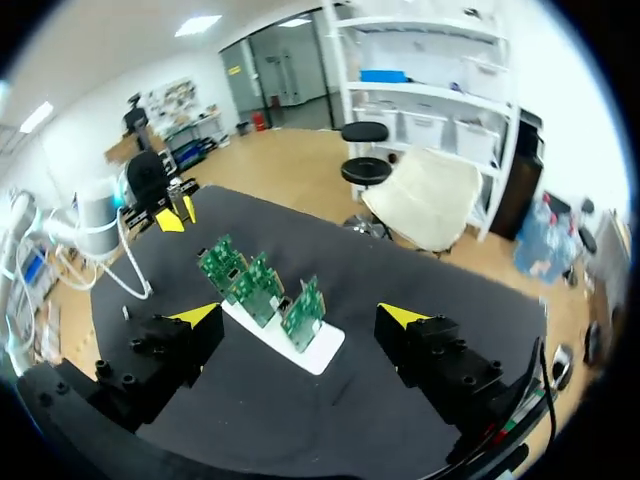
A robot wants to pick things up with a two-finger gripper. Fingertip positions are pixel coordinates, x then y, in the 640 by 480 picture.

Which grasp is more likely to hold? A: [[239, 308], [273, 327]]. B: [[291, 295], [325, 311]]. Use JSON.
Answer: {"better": "B", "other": "finger_hits_object"}

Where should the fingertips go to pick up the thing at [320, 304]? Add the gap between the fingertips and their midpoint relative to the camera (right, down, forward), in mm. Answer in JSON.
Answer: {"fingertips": [[277, 335], [321, 283]], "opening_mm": 78, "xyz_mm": [-6, 82, 219]}

